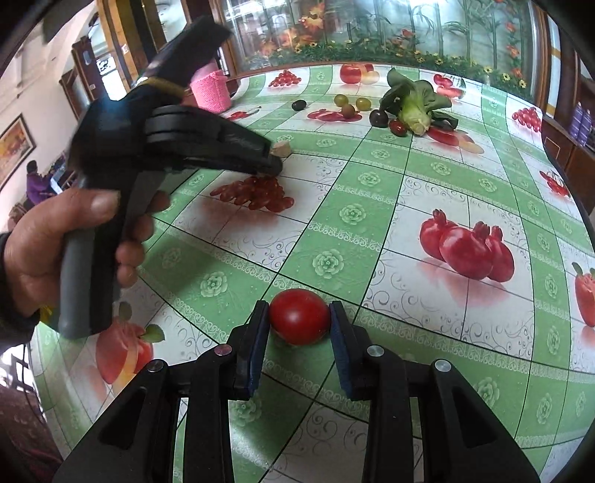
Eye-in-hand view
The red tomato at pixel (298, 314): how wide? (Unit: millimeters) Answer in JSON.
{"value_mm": 28}
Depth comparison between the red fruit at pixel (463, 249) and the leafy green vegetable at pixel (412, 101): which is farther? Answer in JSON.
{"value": "leafy green vegetable"}
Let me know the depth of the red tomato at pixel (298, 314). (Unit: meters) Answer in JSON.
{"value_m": 0.104}
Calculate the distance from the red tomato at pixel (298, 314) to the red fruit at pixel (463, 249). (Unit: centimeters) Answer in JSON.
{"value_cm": 13.0}
